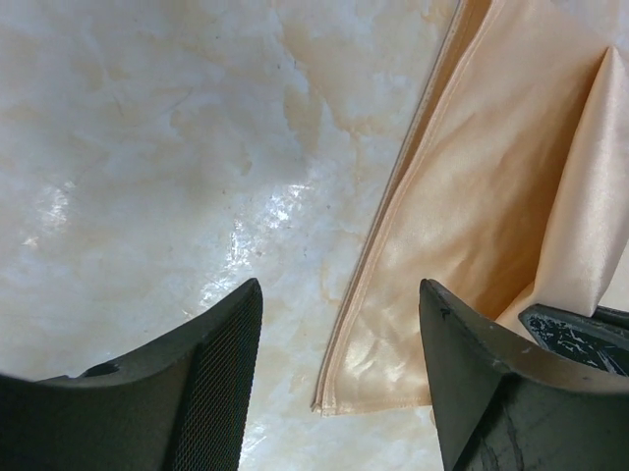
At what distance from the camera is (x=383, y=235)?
21.3 cm

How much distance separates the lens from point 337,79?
17.2 centimetres

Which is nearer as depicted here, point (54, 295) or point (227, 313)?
point (227, 313)

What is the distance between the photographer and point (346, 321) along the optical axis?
230 millimetres

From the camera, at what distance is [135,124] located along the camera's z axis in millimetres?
154

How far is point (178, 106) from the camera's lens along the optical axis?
0.156 meters

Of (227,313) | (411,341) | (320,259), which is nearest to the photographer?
(227,313)

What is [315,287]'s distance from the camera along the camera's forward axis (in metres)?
0.214

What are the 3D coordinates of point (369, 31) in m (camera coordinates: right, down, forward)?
(0.022, -0.081, 0.167)

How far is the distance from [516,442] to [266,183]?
0.138 meters

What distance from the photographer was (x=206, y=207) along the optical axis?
0.578 feet

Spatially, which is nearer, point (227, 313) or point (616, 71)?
point (227, 313)

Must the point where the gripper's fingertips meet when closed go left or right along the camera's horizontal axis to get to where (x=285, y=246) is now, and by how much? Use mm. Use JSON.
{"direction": "left", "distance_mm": 23}

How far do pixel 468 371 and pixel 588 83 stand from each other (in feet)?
0.671

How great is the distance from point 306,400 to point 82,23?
8.19 inches

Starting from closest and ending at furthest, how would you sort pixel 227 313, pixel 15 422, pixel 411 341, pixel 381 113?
pixel 15 422 < pixel 227 313 < pixel 381 113 < pixel 411 341

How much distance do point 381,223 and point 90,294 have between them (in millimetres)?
131

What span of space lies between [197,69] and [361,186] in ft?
0.280

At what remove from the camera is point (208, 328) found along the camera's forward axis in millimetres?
101

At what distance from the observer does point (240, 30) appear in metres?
0.152

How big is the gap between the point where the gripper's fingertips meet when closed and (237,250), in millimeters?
61

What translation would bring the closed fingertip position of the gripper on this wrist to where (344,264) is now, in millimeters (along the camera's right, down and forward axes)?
(6, -5, 64)

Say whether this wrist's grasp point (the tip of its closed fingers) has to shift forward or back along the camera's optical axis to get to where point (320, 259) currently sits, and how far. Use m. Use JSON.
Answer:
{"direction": "forward", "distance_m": 0.058}

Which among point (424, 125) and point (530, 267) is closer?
point (424, 125)

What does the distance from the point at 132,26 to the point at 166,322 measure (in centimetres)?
11.9

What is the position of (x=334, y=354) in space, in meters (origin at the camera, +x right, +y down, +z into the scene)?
(0.012, 0.067, 0.237)

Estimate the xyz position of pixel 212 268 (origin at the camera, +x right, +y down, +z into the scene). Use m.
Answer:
(-0.044, 0.014, 0.189)
